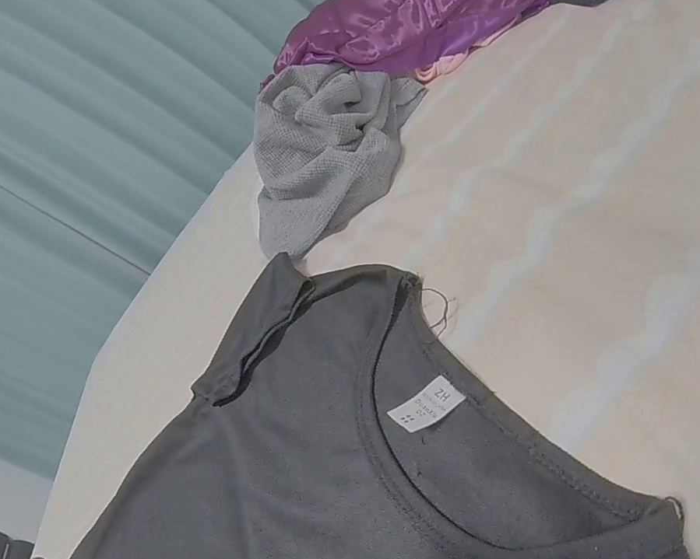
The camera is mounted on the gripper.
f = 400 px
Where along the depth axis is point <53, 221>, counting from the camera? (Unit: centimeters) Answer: 140.1 cm
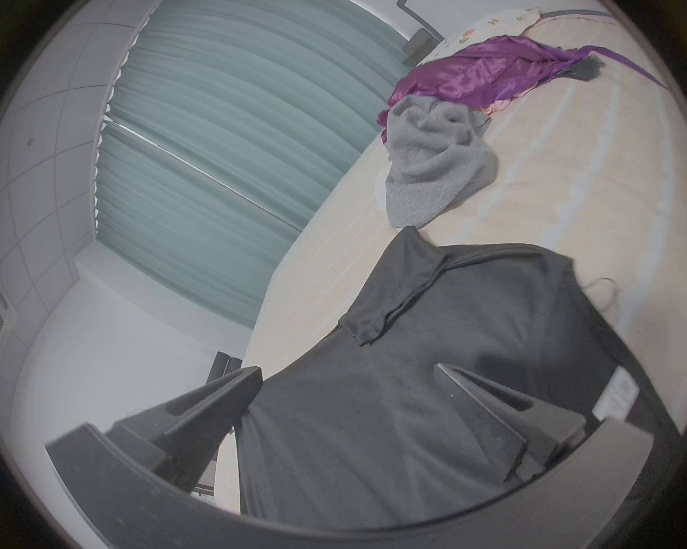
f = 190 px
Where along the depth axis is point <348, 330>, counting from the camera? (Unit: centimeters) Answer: 23.5 cm
